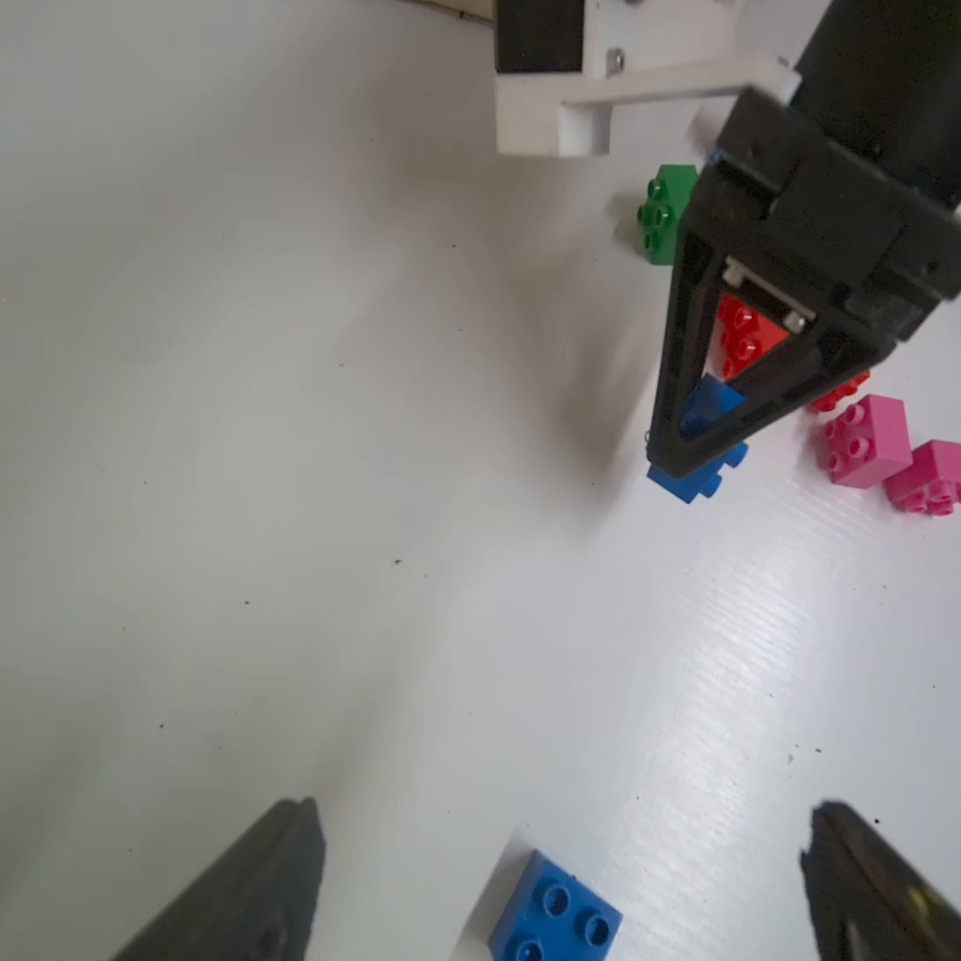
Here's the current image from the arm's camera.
If I poke the lime-on-green brick seen at (652,220) on its left side, will it slide toward the centre of the photo? -> no
After spinning the image half a turn, is the lime-on-green brick seen at (652,220) on the right-hand side? -> no
If a sideways scanning beam hits the blue brick seen at (557,928) after the pink brick seen at (865,439), is it travelling toward the left or right? -> left
Pulled directly away from the camera, would the lime-on-green brick seen at (652,220) lead the way ahead of the blue brick seen at (557,928)? -> yes
Would pulling the blue brick seen at (557,928) toward the pink brick seen at (865,439) mean dragging it to the left in the image? -> no
Applying a synthetic depth-of-field filter focused right near the lens, which would lose less detail, the lime-on-green brick seen at (652,220) or the blue brick seen at (557,928)? -> the blue brick
